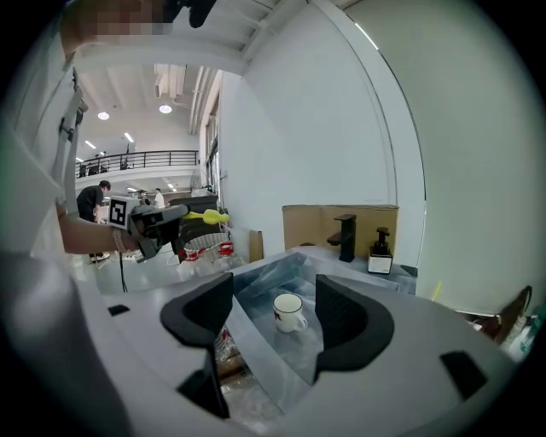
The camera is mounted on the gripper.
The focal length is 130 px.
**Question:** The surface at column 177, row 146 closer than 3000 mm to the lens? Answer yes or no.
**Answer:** no

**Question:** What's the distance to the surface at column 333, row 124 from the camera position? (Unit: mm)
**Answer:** 490

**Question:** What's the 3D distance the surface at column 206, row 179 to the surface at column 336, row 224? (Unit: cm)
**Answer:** 535.9

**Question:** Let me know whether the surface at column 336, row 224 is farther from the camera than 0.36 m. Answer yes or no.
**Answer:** yes

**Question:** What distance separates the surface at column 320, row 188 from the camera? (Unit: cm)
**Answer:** 60.7

